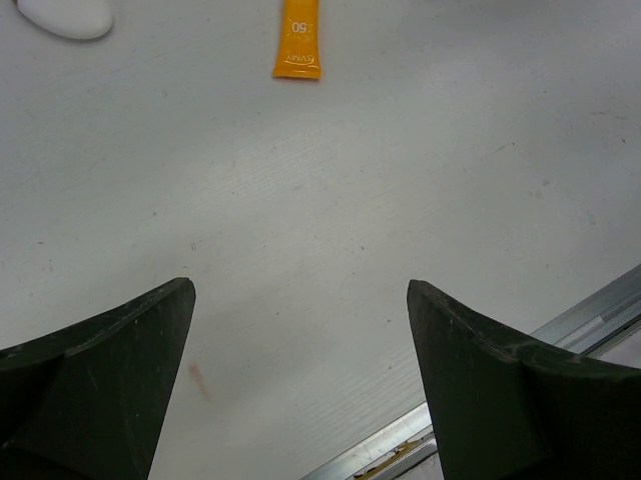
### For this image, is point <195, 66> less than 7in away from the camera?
no

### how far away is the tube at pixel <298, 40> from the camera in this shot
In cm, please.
37.3cm

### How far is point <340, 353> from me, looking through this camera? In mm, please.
321mm

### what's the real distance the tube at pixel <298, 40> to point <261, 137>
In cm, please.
10.2cm

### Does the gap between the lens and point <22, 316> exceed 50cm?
no

